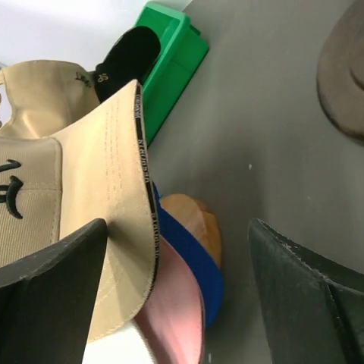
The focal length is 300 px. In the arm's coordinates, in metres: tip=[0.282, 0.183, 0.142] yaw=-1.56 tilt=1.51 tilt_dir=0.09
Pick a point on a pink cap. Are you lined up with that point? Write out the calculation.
Pink cap: at (170, 307)
Where the gripper would land if lowered vertically: (177, 224)
Error right in the image ≈ -0.036 m
Error up in the image ≈ -0.031 m
Image right, in the arm's axes = (cos(yaw), sin(yaw)) = (cos(-1.56), sin(-1.56)) = (0.011, -1.000)
Image up, in the arm's axes = (-sin(yaw), cos(yaw)) = (1.000, 0.011)
Move = error right × image right + error up × image up = -0.036 × (0.011, -1.000) + (-0.031) × (1.000, 0.011) = (-0.031, 0.036) m
New position = tip + move = (0.282, 0.183) + (-0.031, 0.036) = (0.251, 0.219) m
Length of the move = √((-0.031)² + 0.036²) = 0.048 m
Lined up (within 0.02 m)? 0.048 ≥ 0.02, so no
